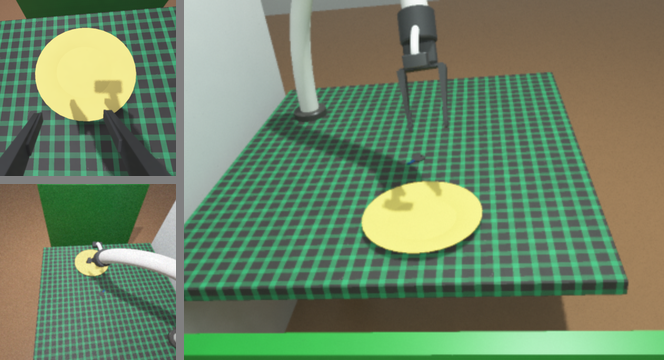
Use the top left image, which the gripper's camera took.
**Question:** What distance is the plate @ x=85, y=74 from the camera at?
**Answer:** Approximately 10.5 inches.

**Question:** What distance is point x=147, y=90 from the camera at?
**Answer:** Approximately 10.6 inches.

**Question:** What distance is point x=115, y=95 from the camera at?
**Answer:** Approximately 9.9 inches.

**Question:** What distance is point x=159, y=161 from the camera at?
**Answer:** Approximately 9.3 inches.

